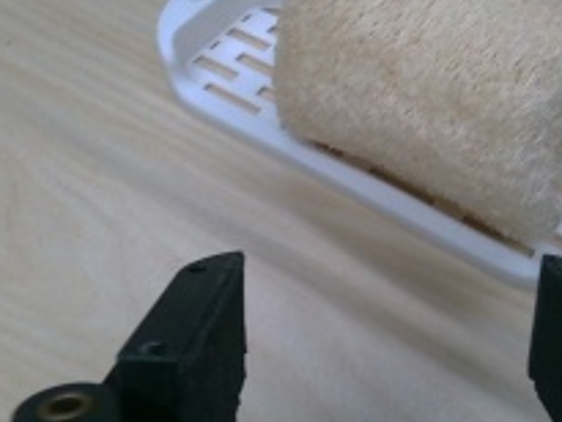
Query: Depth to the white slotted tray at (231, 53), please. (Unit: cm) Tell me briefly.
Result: Maybe 21.0 cm.
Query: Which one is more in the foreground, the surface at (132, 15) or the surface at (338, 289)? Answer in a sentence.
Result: It looks like the surface at (338, 289) is nearer.
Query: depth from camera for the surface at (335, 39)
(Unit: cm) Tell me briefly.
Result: 14.6 cm, roughly.
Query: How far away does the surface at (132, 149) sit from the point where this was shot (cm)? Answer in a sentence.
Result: It's about 18.9 cm away.
